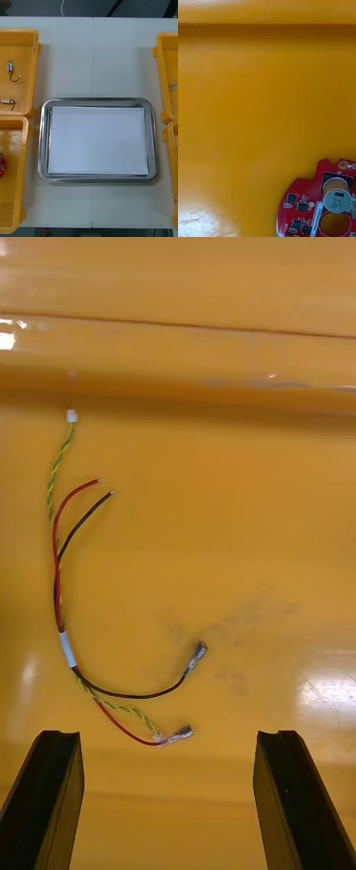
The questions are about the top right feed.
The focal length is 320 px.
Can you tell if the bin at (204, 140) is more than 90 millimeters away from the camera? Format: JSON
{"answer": true}
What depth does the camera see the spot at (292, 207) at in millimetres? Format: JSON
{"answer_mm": 201}
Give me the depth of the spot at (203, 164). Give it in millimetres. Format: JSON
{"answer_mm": 196}
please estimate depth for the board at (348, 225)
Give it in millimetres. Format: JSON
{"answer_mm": 204}
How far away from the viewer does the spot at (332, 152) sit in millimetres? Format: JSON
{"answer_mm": 194}
